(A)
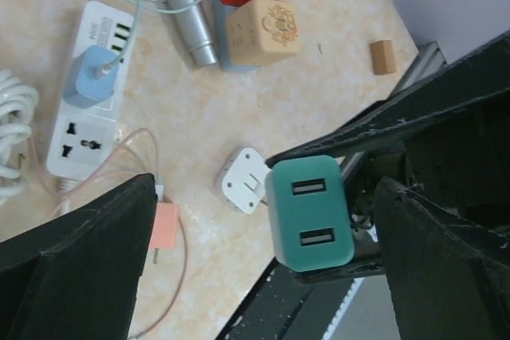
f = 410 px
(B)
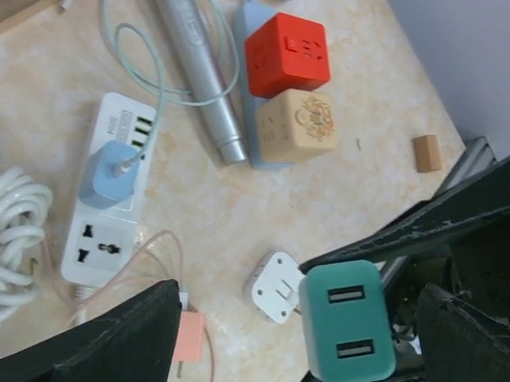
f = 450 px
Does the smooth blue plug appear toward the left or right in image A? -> Left.
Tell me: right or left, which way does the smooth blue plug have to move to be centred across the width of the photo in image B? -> Right.
